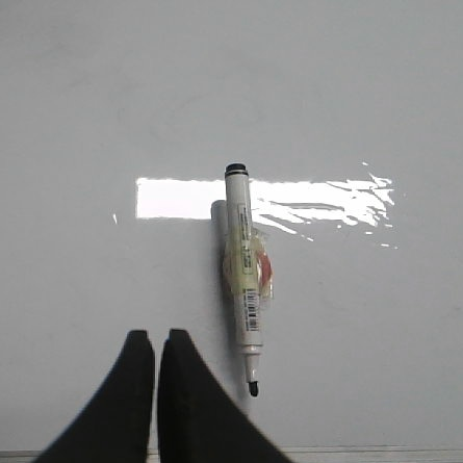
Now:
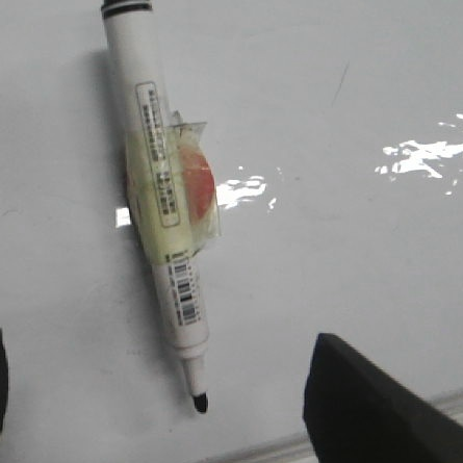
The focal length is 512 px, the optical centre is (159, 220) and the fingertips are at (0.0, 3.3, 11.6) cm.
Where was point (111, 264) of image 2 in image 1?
[207, 306]
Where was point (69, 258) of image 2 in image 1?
[184, 296]
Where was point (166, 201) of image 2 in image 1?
[247, 260]
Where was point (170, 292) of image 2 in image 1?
[243, 310]
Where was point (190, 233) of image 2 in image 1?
[258, 281]
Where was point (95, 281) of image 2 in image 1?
[196, 313]
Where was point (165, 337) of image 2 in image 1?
[236, 342]
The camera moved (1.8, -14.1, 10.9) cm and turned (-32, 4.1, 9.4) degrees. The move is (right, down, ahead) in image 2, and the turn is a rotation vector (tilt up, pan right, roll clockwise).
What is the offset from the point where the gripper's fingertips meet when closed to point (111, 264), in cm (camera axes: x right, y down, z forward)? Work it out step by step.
Same point in image 1: (207, 306)
Lens distortion: small
Without the rotation = (207, 306) rotated by (32, -4.1, -9.4) degrees = (161, 3)
Shift in y = 3 - 264 = -261 px
Pixels from centre = 3 - 220 = -217 px
Depth = (focal length × move down - pixels from centre × move ahead) / shift = (512 × (-14.1) - (-217) × 10.9) / (-261) = (-7219.2 - (-2365.3)) / (-261) = -4853.9 / (-261) = 18.6 cm
Right of the camera = (x - centre x) × depth / focal length = (111 - 159) × 18.6 / 512 = -1.7 cm
Down from the camera = (y - centre y) × depth / focal length = (264 - 220) × 18.6 / 512 = 1.6 cm
From the fingertips = (right, down, depth) - fingertips = (-1.7, 1.6, 18.6) - (0.0, 3.3, 11.6) = (-1.7, -1.7, 7.0) cm
Would closing now pinch that exact spot? no
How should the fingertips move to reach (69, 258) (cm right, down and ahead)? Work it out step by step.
Same point in image 1: (184, 296)
Lens distortion: small
Without the rotation = (184, 296) rotated by (32, -4.1, -9.4) degrees = (135, -4)
Shift in y = -4 - 258 = -262 px
Pixels from centre = -4 - 220 = -224 px
Depth = (focal length × move down - pixels from centre × move ahead) / shift = (512 × (-14.1) - (-224) × 10.9) / (-262) = (-7219.2 - (-2441.6)) / (-262) = -4777.6 / (-262) = 18.2 cm
Right of the camera = (x - centre x) × depth / focal length = (69 - 159) × 18.2 / 512 = -3.2 cm
Down from the camera = (y - centre y) × depth / focal length = (258 - 220) × 18.2 / 512 = 1.4 cm
From the fingertips = (right, down, depth) - fingertips = (-3.2, 1.4, 18.2) - (0.0, 3.3, 11.6) = (-3.2, -1.9, 6.6) cm
Would closing now pinch that exact spot? no
